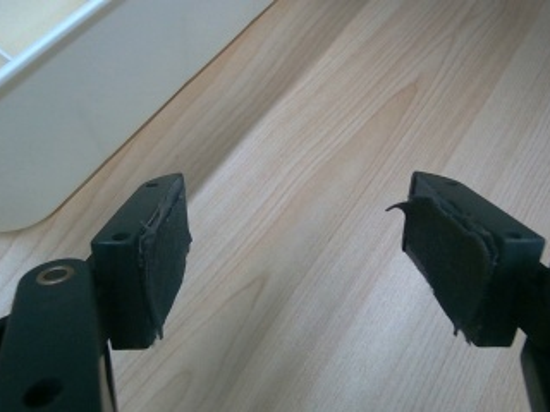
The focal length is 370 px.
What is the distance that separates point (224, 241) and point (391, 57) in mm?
149

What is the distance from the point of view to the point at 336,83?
0.684 ft

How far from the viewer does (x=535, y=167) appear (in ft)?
0.673

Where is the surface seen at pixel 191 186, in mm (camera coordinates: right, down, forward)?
(-39, -9, 175)

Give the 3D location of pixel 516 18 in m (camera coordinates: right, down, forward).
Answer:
(0.161, -0.126, 0.248)

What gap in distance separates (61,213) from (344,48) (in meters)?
0.175

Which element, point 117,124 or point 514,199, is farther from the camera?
point 514,199

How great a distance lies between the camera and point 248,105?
0.195m

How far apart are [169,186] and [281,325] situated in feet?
0.287

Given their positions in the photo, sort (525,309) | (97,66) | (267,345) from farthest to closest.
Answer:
(267,345) > (97,66) > (525,309)

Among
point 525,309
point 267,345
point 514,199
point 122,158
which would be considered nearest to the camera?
point 525,309

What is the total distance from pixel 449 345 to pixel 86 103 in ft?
0.582

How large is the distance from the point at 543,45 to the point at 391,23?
10.3 cm

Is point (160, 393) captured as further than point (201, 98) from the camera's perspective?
No

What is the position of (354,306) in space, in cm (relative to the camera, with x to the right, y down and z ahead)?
(3.5, 4.4, 16.4)

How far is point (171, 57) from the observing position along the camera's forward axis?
0.161 metres

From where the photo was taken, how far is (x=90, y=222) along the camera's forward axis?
0.162 meters

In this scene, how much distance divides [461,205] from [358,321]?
0.304 ft

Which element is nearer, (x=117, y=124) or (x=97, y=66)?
(x=97, y=66)

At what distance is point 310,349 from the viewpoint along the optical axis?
155 mm

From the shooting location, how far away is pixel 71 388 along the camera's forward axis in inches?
1.88

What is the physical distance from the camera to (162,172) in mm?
175

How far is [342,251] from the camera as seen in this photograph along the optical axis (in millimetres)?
172
